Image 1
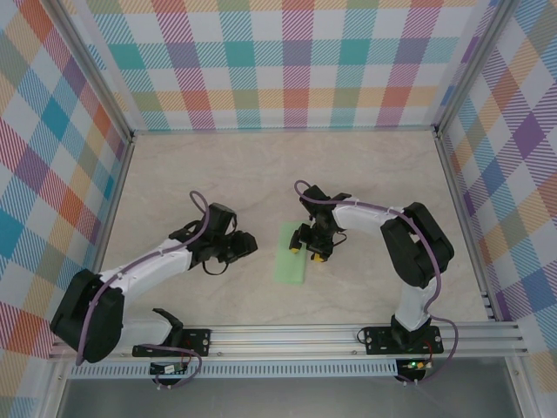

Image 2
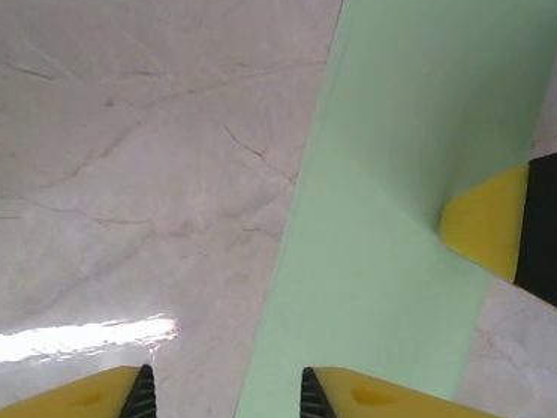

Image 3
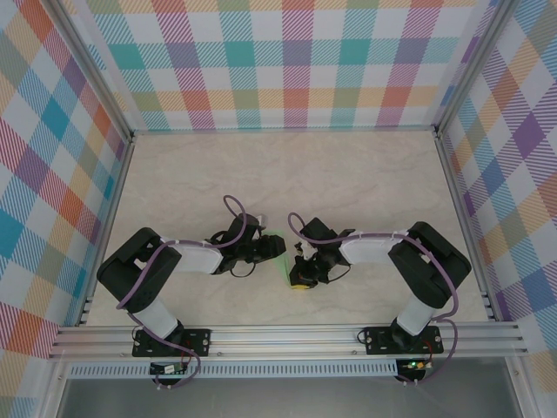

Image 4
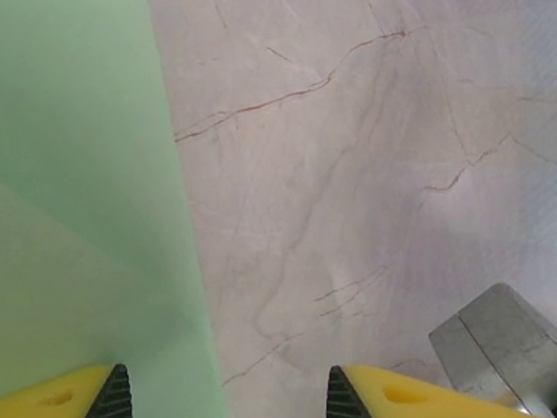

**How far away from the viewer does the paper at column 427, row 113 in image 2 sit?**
0.216 metres

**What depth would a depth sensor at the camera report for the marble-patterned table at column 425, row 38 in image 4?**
0.170 metres

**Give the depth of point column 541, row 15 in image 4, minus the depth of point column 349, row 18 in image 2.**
0.060 metres

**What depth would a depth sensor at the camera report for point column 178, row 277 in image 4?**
0.107 metres

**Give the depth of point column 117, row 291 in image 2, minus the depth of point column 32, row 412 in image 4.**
0.079 metres

